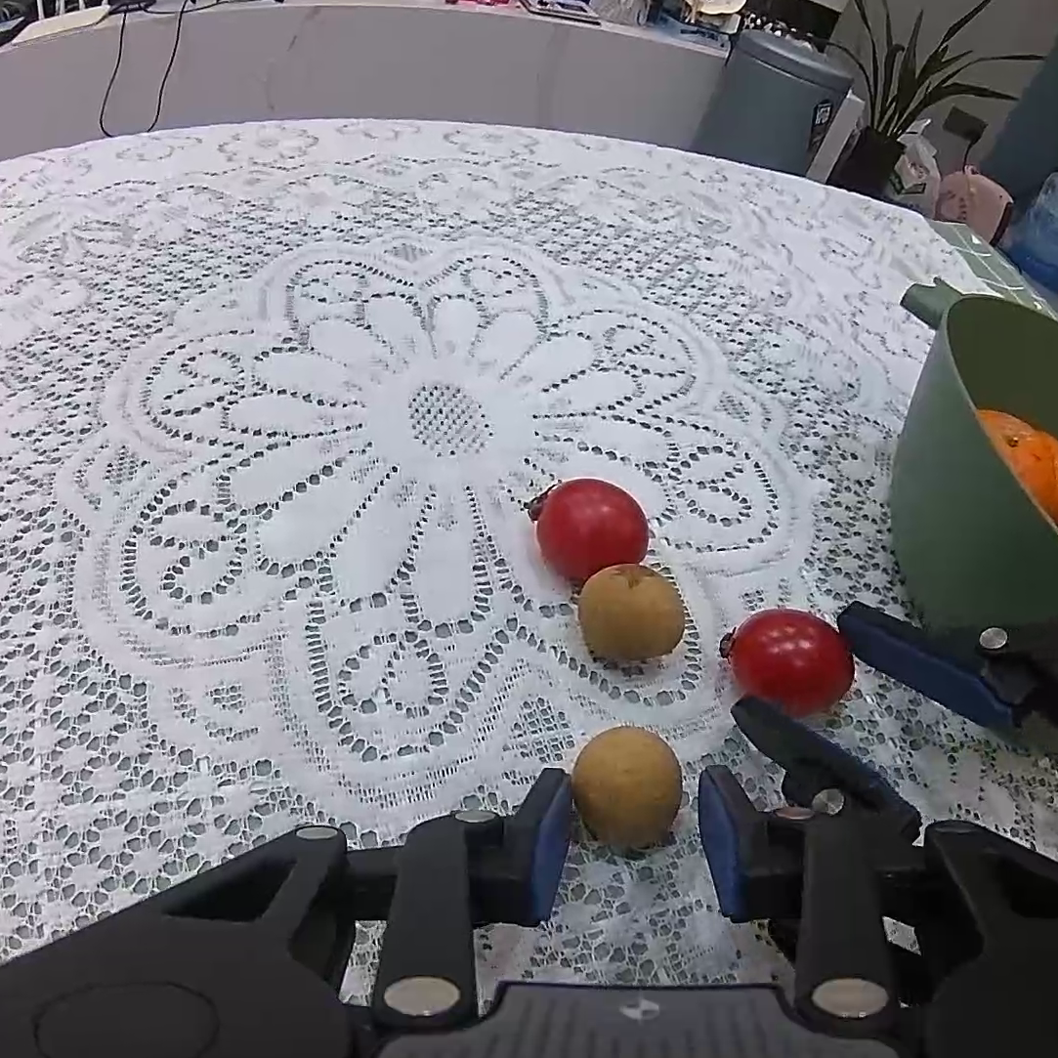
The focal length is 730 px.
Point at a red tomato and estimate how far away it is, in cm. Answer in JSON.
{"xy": [789, 657], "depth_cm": 19.0}
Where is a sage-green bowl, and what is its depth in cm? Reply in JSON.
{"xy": [979, 556], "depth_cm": 19.0}
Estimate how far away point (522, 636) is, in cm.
19.7
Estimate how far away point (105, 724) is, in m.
0.145
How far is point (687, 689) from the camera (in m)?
0.204
